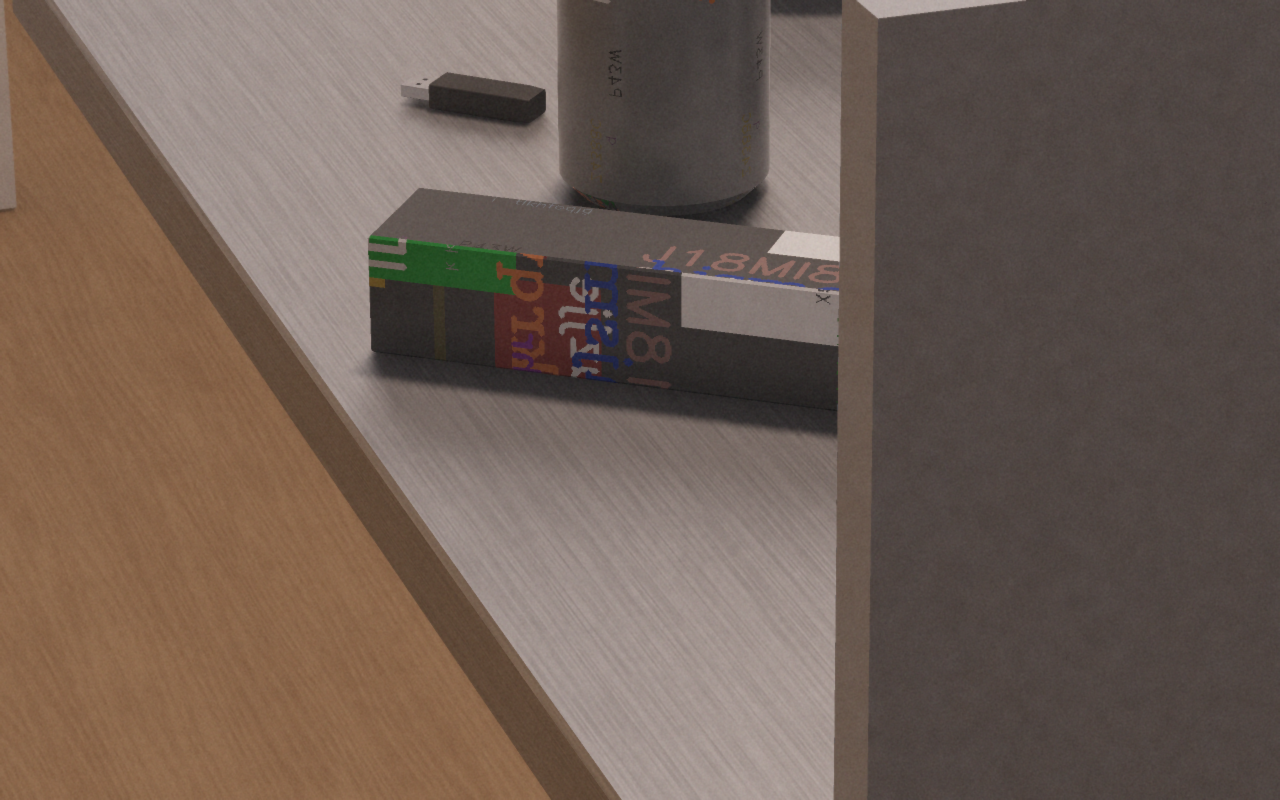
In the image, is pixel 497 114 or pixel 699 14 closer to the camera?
pixel 699 14

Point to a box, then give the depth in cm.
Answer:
(608, 297), 151.5 cm

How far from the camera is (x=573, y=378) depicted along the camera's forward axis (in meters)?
1.530

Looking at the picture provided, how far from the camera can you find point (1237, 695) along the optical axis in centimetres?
107.7

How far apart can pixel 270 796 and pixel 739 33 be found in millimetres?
1303

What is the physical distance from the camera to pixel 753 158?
165.8 cm

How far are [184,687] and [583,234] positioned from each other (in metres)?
1.498

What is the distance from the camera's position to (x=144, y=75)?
5.860 ft

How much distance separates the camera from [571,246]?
1524 mm

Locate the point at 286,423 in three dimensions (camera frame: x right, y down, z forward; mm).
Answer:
(-243, 16, 3351)

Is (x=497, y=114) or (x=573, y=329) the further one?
(x=497, y=114)

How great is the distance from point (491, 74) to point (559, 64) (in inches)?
5.12

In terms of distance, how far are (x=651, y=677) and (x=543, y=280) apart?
0.700ft

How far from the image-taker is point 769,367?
4.942 ft

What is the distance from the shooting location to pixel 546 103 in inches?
69.16

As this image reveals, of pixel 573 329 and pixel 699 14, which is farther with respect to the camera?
pixel 699 14

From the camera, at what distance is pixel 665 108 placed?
1.633 metres

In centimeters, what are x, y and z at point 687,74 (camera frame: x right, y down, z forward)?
(1.6, -10.9, 163.0)
